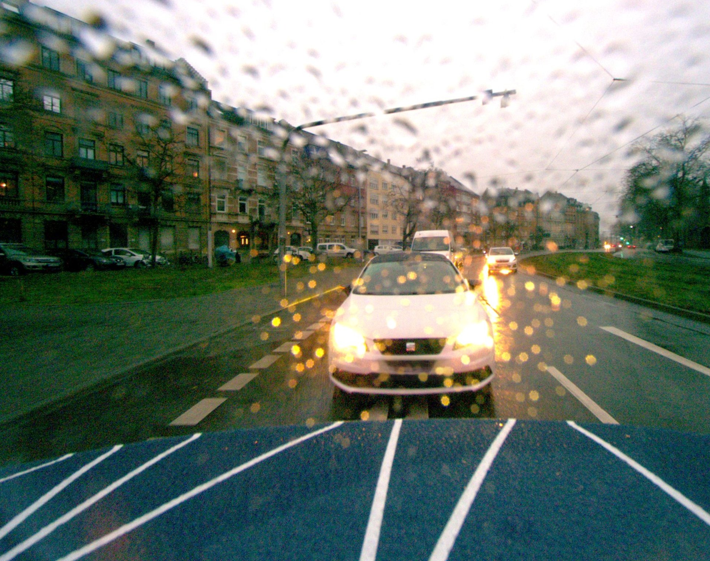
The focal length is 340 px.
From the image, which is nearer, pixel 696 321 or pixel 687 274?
pixel 696 321

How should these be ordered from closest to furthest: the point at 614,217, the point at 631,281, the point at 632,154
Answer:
1. the point at 631,281
2. the point at 632,154
3. the point at 614,217

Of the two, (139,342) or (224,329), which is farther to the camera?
(224,329)

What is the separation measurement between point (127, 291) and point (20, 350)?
24.7 feet

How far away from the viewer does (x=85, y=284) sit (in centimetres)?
1568

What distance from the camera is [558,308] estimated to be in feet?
26.3

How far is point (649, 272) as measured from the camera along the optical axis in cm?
1402

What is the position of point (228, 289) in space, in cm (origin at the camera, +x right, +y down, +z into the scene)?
(-452, 28, 1323)

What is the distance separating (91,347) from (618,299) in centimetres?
1143

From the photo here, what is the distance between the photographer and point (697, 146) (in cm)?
3272

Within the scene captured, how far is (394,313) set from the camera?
382 cm

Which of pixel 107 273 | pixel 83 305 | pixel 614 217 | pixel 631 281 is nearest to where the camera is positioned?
pixel 83 305

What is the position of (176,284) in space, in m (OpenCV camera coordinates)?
(-7.47, 0.07, 15.65)

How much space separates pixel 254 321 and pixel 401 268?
4905 millimetres

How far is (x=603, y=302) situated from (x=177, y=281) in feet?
55.4

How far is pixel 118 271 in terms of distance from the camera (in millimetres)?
21337

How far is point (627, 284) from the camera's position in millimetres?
10691

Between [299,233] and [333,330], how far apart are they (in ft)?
148

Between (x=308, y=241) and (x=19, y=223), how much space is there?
27.2 m

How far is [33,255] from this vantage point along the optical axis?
19361 mm

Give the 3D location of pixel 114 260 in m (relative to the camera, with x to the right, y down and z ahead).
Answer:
(-13.55, -1.26, 21.34)

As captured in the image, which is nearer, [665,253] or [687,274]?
[687,274]

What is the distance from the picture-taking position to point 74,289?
45.9ft
